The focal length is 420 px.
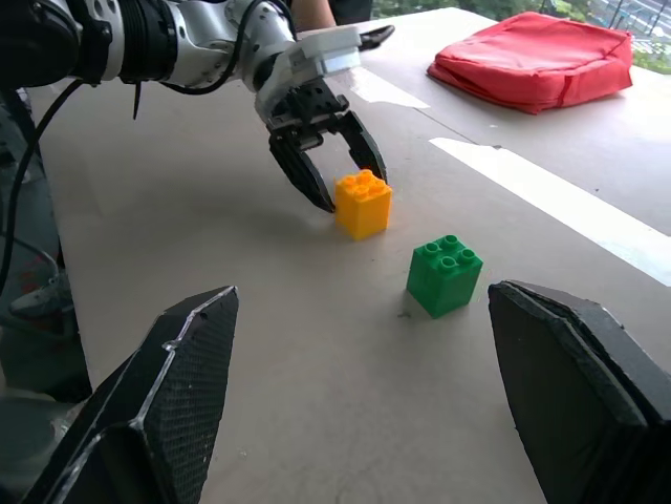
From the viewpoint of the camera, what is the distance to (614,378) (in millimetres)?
62

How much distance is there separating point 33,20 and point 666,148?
54.5 centimetres

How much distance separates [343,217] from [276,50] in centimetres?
14.0

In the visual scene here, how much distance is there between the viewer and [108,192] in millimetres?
354

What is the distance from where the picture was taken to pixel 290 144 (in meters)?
0.313

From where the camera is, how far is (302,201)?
346 millimetres

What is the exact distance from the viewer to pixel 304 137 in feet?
1.057

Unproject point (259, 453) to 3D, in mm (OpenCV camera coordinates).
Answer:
(-34, 95, 196)

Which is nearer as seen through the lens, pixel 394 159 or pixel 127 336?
pixel 127 336

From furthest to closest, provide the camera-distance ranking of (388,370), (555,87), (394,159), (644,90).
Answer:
(644,90)
(555,87)
(394,159)
(388,370)

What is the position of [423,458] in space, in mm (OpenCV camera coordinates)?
(44, 97, 195)

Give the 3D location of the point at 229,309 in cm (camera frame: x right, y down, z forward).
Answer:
(-2.4, 1.3, 9.6)

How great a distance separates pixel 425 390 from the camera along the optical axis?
221mm

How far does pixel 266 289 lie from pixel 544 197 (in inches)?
9.79

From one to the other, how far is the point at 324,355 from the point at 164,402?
18.0cm

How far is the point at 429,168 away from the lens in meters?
0.383

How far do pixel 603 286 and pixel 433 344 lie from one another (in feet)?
0.434

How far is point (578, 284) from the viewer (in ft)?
0.911

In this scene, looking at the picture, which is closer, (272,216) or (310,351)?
(310,351)

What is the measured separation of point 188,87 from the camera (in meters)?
0.338

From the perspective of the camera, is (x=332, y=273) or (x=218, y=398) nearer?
(x=218, y=398)

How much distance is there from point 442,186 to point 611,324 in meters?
0.305

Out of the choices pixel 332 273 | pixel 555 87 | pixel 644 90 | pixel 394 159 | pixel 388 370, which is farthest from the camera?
pixel 644 90
